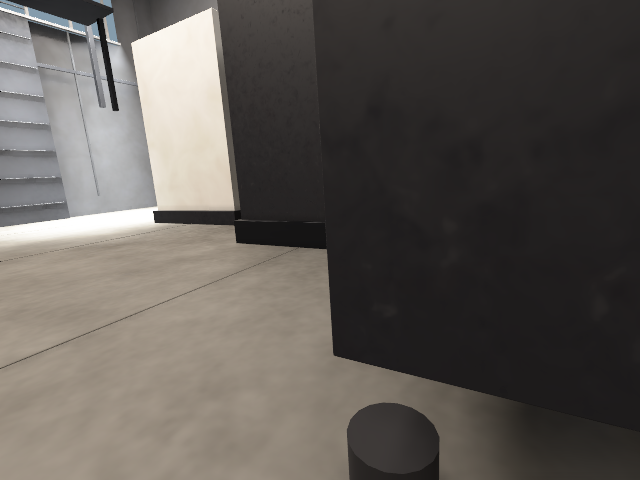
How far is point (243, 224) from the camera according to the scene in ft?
7.31

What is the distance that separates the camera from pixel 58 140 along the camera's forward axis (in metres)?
5.10

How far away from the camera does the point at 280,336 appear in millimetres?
926

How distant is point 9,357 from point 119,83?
642.4 centimetres

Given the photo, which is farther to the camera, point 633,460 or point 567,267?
point 633,460

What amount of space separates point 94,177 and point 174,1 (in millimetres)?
3476

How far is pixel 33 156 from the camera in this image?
4.71m

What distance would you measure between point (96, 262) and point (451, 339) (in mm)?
2224

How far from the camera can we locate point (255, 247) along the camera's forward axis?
212.0 centimetres

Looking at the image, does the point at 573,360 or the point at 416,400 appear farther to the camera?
the point at 416,400

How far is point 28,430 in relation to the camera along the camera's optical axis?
2.047 ft

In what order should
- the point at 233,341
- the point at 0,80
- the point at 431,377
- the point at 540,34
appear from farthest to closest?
1. the point at 0,80
2. the point at 233,341
3. the point at 431,377
4. the point at 540,34

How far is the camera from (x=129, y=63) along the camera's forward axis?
19.594 feet

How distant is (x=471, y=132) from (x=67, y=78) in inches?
268.56

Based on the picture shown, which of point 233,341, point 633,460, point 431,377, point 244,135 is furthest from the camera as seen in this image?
point 244,135

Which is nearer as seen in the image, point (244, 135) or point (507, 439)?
point (507, 439)

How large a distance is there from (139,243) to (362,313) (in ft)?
8.52

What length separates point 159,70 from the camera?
331.4 cm

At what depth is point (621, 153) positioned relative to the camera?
23.8cm

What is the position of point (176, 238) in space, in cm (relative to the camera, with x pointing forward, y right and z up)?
(265.3, -115.8, 1.2)

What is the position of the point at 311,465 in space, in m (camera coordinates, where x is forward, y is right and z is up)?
(0.510, -0.013, -0.350)

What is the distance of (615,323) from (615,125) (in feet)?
0.50

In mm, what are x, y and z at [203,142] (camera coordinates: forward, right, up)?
(3213, -1139, 953)
